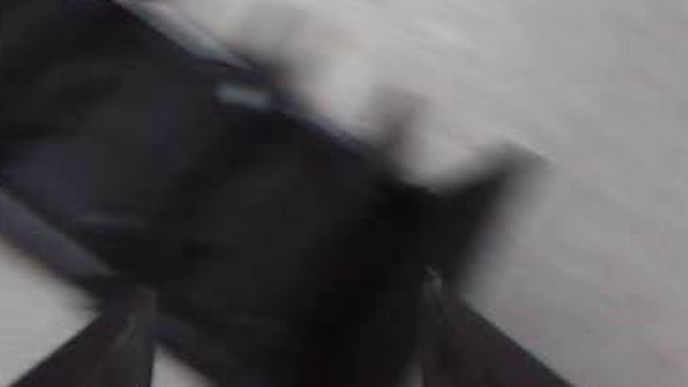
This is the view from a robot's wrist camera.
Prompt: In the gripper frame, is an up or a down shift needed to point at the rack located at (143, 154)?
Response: Down.

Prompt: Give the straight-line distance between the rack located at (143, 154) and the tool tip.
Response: 8.7 inches.

